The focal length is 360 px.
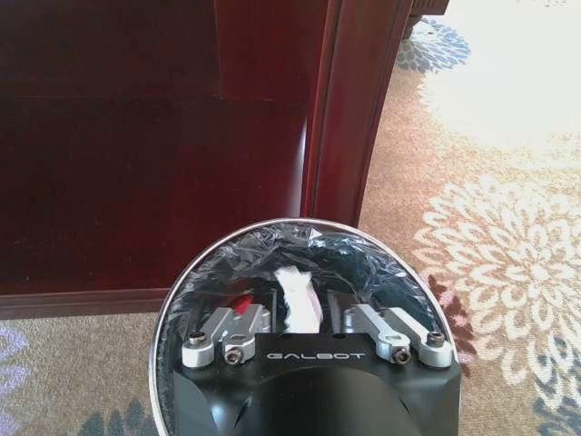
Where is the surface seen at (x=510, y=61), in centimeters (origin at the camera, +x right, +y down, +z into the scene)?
(72.7, -51.7, 114.0)

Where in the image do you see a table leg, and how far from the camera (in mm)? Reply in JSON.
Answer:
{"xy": [349, 109], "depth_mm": 347}

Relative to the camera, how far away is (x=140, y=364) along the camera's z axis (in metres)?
0.51

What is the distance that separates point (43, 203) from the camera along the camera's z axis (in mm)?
571

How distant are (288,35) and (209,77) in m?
0.18

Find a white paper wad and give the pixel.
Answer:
(297, 301)

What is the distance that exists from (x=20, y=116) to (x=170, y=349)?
2.170 ft

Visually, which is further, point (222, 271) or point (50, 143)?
point (50, 143)

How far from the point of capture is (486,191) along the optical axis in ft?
2.55

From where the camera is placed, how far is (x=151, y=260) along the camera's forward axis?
0.53 meters

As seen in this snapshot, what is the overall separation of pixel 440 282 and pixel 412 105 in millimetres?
530

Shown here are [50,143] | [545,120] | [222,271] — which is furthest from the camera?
[545,120]

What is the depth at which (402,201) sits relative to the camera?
2.427ft

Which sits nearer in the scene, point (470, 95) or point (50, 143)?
point (50, 143)

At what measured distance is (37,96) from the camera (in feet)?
2.36

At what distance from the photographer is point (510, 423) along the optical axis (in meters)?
0.50

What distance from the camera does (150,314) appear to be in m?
0.55

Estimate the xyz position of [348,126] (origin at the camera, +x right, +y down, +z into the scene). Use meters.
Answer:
(0.063, -0.095, 0.360)

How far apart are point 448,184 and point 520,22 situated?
3.323ft
